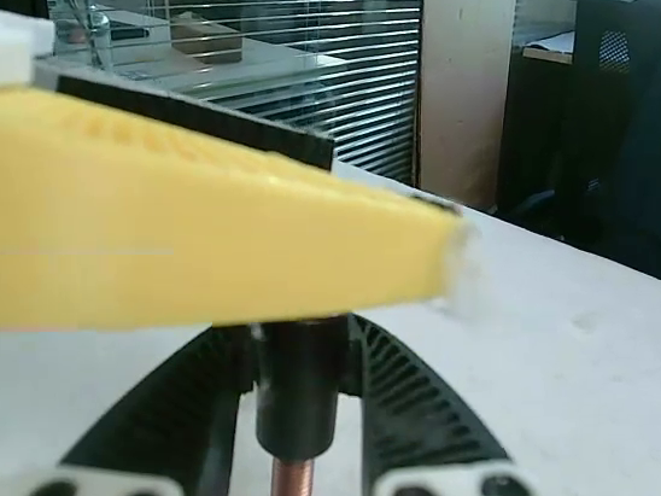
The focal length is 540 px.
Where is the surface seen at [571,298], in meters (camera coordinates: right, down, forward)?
(0.169, 0.035, 0.388)

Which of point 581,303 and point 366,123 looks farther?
point 366,123

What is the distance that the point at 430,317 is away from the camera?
0.36 metres

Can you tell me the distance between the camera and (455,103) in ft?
4.51

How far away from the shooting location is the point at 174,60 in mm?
890

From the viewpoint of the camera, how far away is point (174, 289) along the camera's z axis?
0.07m

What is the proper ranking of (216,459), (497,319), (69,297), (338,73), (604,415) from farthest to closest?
(338,73) → (497,319) → (604,415) → (216,459) → (69,297)

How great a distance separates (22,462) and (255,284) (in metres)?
0.23

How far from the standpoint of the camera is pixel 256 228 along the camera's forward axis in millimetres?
77

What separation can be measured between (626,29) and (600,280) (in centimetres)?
23.7

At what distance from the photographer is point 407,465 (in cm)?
8.3

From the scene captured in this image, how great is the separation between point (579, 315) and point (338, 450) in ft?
0.66

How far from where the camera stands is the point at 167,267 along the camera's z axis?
0.232 ft

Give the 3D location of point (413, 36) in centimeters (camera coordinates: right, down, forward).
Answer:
(18.5, -47.2, 121.5)

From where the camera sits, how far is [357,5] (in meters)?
1.11

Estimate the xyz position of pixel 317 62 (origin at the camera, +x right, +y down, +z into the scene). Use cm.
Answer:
(-2.5, -36.6, 106.4)

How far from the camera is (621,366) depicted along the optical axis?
1.081 feet

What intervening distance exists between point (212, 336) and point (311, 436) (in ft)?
0.11

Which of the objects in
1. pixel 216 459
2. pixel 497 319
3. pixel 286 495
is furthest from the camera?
pixel 497 319

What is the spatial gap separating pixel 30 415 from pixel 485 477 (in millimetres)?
262

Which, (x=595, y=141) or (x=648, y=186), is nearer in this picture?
(x=648, y=186)

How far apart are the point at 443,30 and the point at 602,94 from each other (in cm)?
78.3
